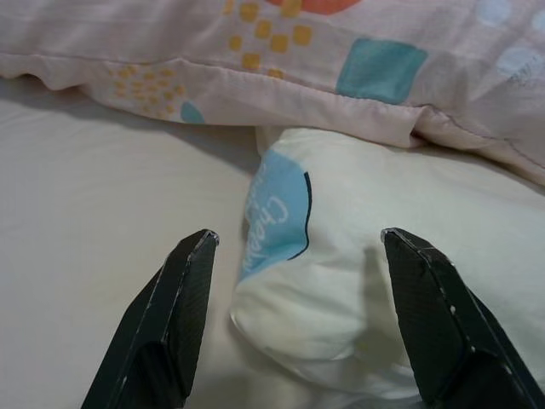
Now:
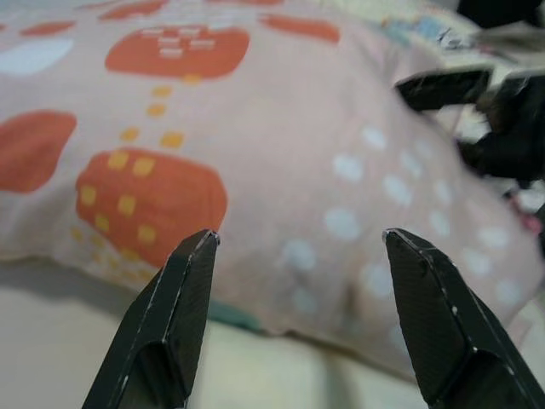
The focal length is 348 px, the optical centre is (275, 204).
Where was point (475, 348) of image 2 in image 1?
on the gripper
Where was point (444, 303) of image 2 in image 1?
on the gripper
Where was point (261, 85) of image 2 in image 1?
out of view
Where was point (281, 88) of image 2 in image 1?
out of view
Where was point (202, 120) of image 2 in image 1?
out of view
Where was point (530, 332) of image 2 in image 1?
out of view
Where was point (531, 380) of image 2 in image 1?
on the gripper
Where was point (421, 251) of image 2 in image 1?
on the gripper
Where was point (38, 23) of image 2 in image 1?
out of view
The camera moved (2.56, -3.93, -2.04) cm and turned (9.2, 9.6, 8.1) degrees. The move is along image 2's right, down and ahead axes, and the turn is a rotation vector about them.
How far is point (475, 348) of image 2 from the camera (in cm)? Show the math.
Match in image 1: it moves with the camera, so can't triangulate
Depth by eye: about 6.5 cm
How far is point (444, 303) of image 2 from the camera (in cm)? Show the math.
Match in image 1: it moves with the camera, so can't triangulate
Depth by eye: about 7.5 cm
